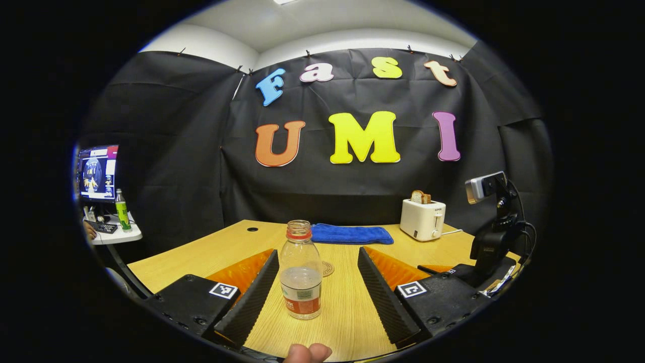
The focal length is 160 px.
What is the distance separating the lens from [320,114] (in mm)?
761

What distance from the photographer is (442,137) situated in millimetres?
564

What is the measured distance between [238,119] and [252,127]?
0.139 meters

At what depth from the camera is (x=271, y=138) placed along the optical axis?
0.821 m

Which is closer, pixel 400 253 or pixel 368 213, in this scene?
pixel 400 253

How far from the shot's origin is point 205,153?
2.398 ft

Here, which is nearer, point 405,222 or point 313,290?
point 313,290

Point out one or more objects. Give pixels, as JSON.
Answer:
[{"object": "water bottle", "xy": [301, 272]}]

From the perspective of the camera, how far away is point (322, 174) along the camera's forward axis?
2.391 feet

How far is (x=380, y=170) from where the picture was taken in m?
0.669

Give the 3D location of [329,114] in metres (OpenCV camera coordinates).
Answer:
(0.043, -0.403, 0.743)

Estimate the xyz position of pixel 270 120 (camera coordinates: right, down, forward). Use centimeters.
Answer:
(-30.1, -43.1, 85.0)

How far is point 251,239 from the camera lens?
1.786ft

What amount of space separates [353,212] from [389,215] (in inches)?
6.69

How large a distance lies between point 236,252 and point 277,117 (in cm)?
80.5

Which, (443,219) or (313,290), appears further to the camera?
(443,219)

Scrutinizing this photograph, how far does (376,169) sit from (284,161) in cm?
44.6

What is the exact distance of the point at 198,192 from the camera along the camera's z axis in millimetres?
695
